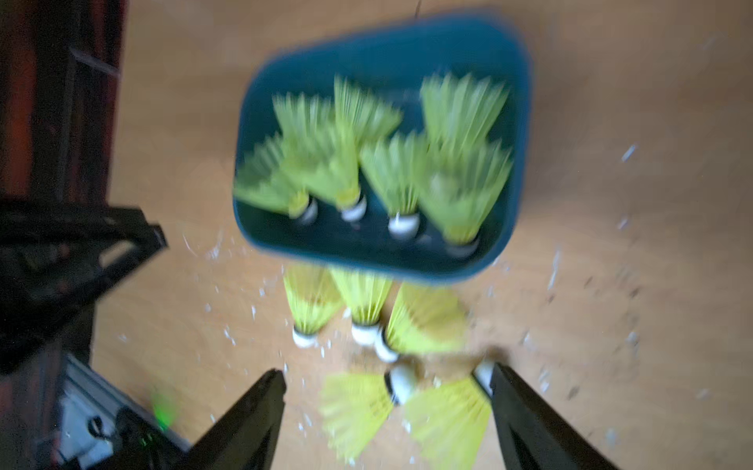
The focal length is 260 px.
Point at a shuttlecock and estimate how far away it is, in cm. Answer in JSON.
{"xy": [315, 299], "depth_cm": 22.8}
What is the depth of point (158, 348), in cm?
40.1
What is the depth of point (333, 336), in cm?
27.2
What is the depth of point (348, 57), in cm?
21.9
